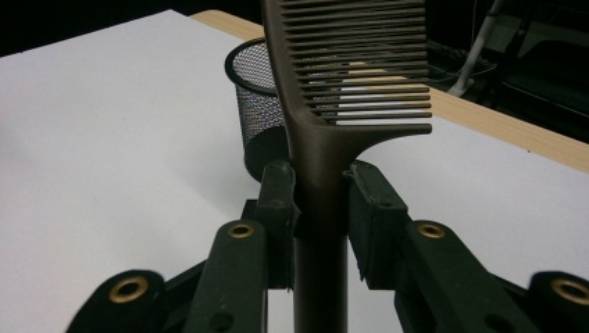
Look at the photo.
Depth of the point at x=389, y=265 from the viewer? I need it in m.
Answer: About 0.075 metres.
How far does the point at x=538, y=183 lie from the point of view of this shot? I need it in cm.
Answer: About 26.9 centimetres.
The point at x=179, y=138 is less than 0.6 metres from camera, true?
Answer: Yes.
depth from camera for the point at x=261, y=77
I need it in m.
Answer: About 0.258 metres.
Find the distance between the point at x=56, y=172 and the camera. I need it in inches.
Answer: About 10.7 inches.
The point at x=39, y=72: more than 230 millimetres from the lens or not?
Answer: Yes.
